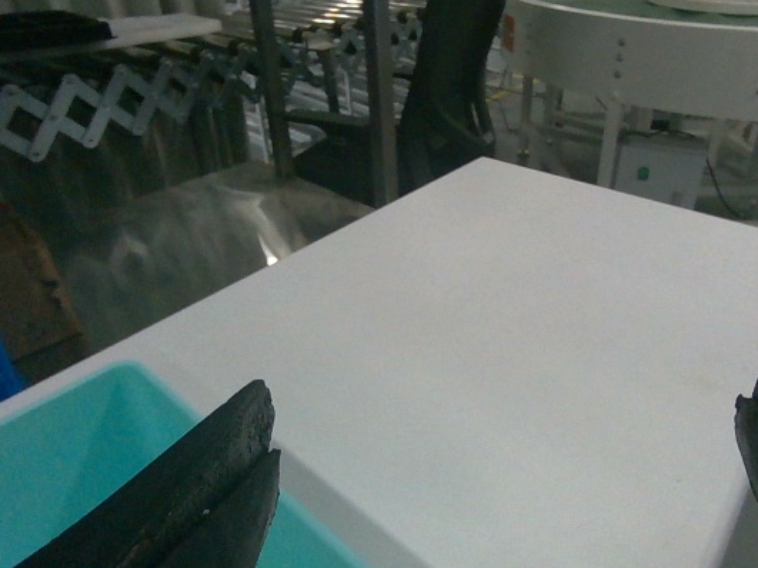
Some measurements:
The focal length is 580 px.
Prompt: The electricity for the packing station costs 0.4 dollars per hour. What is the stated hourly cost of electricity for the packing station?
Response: The electricity costs 0.4 dollars per hour.

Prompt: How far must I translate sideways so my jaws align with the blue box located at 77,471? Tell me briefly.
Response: About 0.228m left, I think.

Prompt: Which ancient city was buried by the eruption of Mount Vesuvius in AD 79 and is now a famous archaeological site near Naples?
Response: Pompeii

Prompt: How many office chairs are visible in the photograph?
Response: One chair

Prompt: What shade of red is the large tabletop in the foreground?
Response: It is white, not red.

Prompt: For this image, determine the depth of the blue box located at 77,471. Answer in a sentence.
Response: Its depth is about 0.328m.

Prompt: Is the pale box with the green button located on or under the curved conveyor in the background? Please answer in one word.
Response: Under

